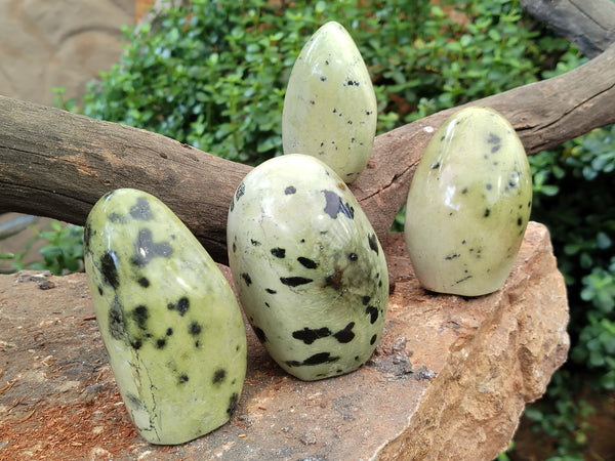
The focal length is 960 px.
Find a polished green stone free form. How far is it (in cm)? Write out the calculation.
Location: (164, 318)
Edges: (121, 191), (201, 434)
Span in the image = √((201 − 121)² + (434 − 191)²) = 256 px
Physical span ≈ 12.0 cm
Distance from the camera = focal length × physical span ÷ span in the image = 960 × 12.0 ÷ 256 = 45.0 cm
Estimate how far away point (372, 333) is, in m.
0.50
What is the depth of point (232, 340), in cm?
46.5
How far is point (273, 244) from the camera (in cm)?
46.9
